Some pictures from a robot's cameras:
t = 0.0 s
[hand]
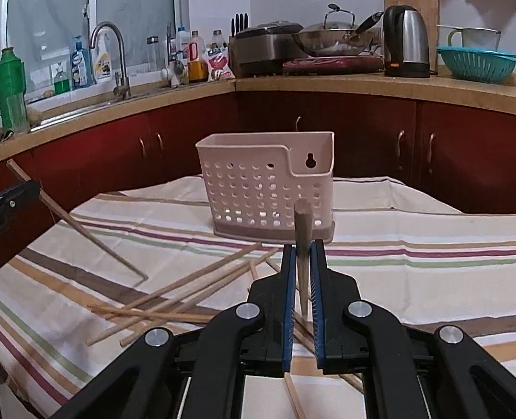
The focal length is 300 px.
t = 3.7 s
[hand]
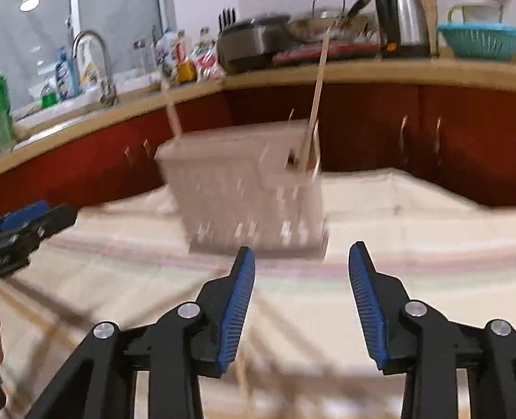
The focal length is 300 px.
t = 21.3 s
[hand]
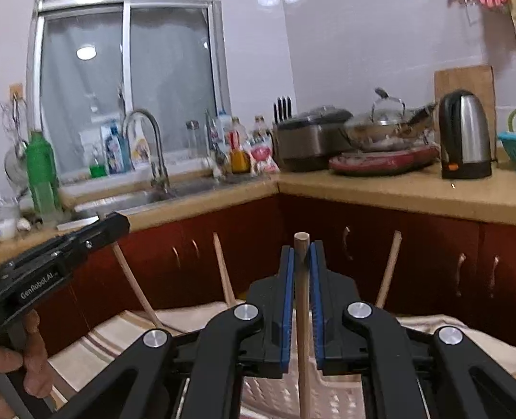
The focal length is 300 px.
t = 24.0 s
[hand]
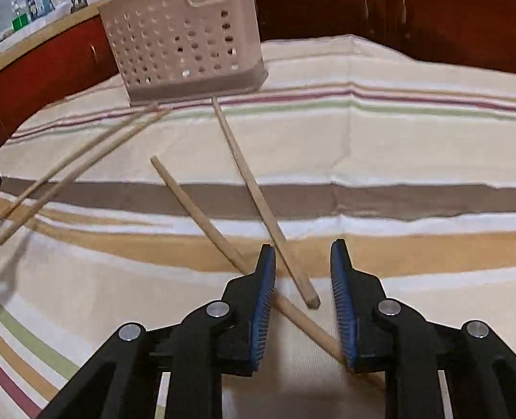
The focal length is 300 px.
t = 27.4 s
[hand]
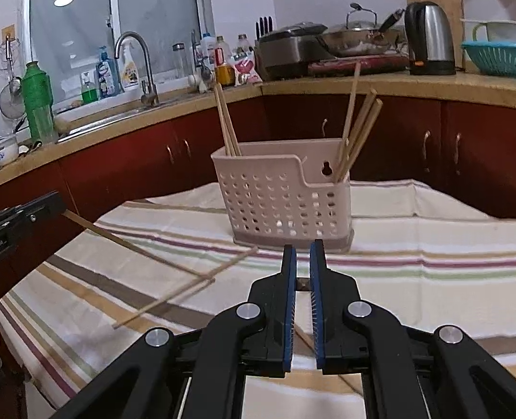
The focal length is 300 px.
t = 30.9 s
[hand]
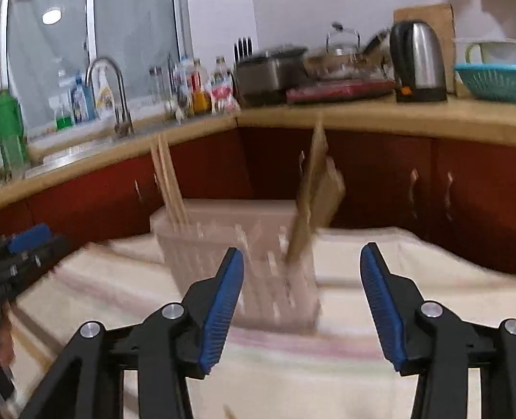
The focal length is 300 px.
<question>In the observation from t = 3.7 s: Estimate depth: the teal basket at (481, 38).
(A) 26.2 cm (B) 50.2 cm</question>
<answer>B</answer>
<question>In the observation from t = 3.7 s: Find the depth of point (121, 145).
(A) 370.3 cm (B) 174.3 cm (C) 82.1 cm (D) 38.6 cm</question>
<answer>C</answer>
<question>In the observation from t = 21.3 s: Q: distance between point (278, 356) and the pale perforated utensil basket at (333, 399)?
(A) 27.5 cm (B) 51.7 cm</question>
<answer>A</answer>
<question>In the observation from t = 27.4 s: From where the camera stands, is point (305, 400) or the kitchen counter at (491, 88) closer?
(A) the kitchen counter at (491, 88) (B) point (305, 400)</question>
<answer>B</answer>
